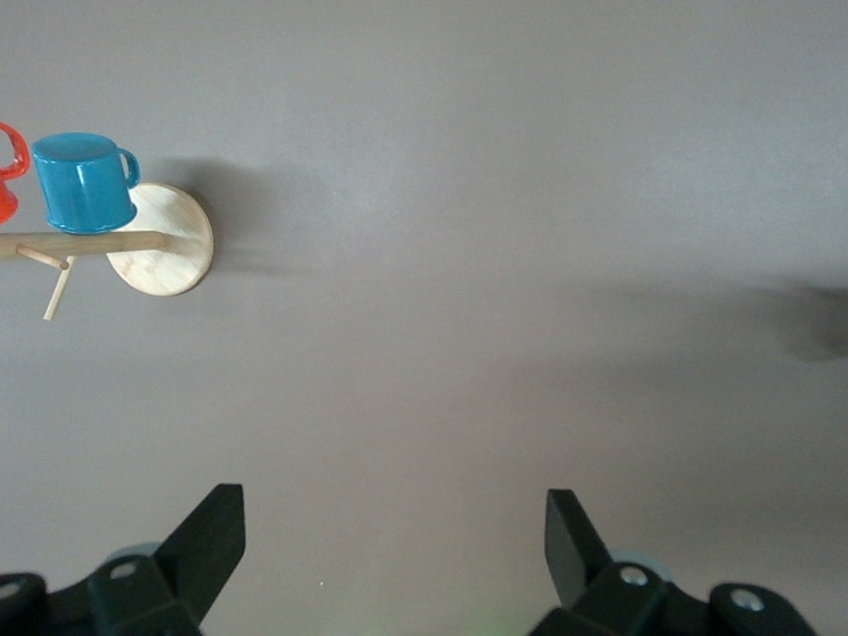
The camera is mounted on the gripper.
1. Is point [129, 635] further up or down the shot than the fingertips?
Down.
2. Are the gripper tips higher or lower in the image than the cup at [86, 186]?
Lower.
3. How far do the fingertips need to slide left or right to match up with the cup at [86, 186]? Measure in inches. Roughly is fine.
Left 11 in.
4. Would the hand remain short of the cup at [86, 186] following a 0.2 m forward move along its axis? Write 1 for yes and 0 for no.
1
